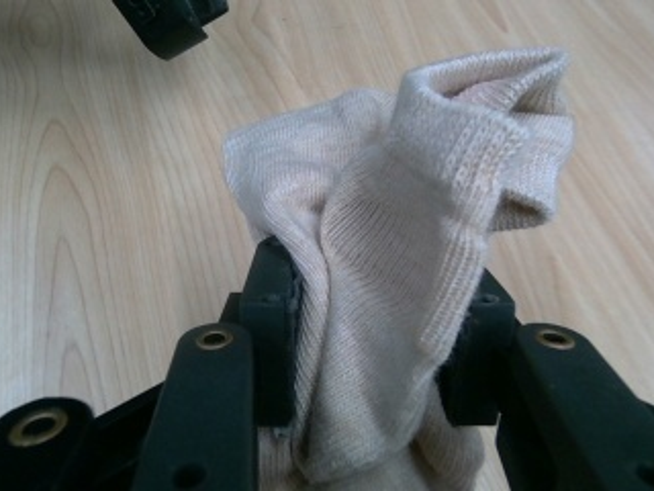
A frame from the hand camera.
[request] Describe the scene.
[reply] A black two-jaw gripper is holding a beige knitted sock above a light wood-grain surface. The jaws have brass-coloured rings at their joints. Part of another black object is visible at the top left.
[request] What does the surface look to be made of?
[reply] Light wood or wood-look laminate
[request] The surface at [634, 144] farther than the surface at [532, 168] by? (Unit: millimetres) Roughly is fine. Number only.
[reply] 187
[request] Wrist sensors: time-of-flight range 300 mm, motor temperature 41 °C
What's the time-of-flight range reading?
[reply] 300 mm
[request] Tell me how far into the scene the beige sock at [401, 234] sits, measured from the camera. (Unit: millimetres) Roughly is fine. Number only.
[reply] 80
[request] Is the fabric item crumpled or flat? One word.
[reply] Crumpled
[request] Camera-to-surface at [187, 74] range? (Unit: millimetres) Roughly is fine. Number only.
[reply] 244
